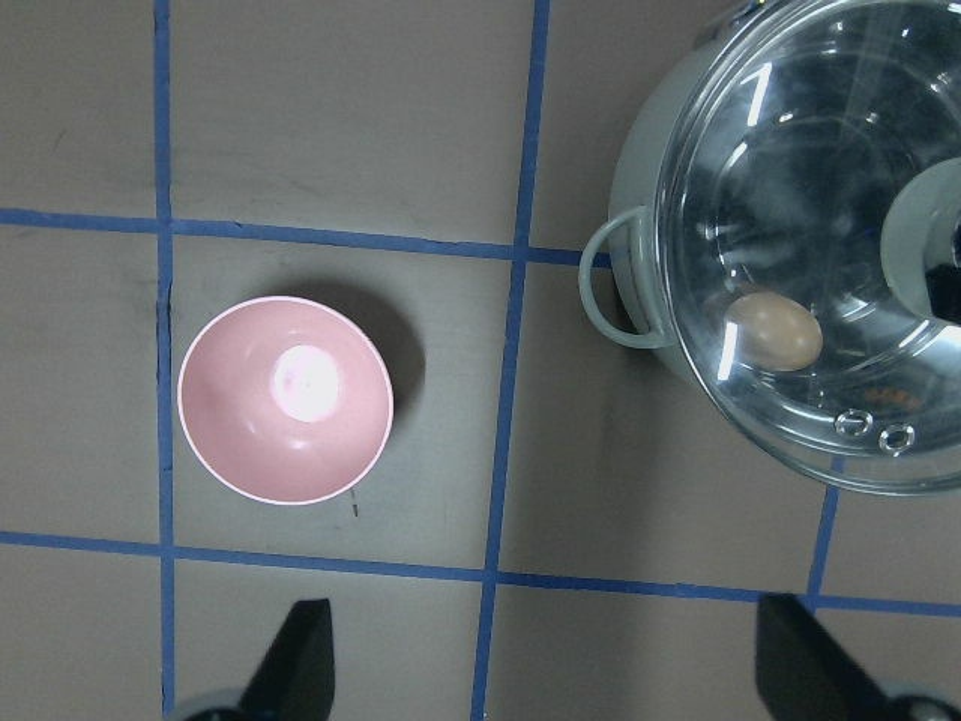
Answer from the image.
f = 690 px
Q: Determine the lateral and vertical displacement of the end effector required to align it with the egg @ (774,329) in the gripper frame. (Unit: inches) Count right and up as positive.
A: (6.1, 2.0)
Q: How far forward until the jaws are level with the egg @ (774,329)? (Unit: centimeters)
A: 24.6
